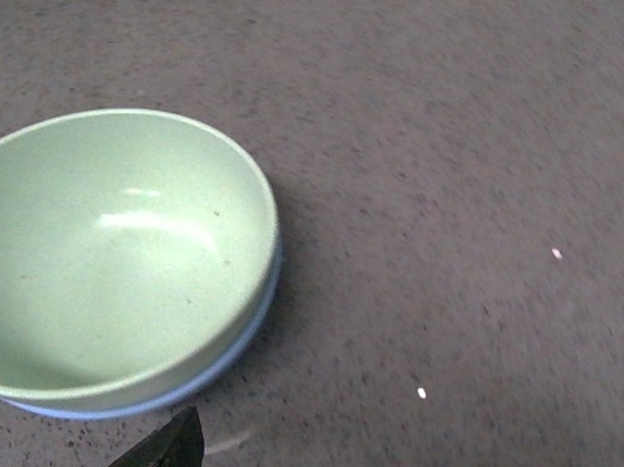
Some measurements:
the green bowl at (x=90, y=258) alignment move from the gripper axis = 15.1 cm to the left; 6.0 cm down
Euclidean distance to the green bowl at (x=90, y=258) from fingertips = 24.0 cm
